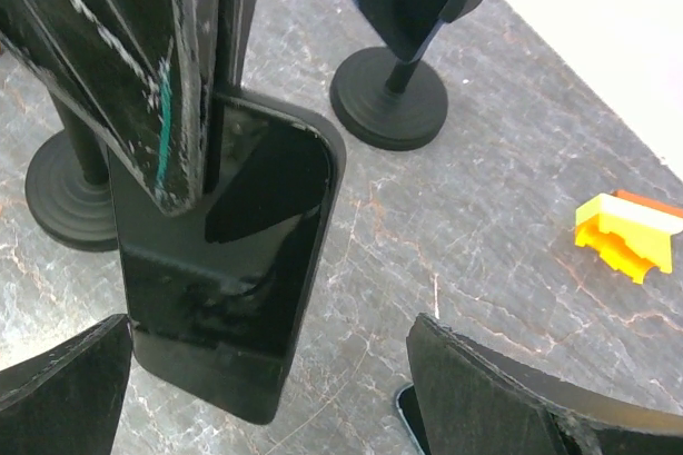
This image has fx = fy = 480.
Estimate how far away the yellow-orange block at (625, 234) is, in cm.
41.1
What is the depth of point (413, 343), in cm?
14.3
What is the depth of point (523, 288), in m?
0.41
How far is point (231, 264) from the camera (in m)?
0.15
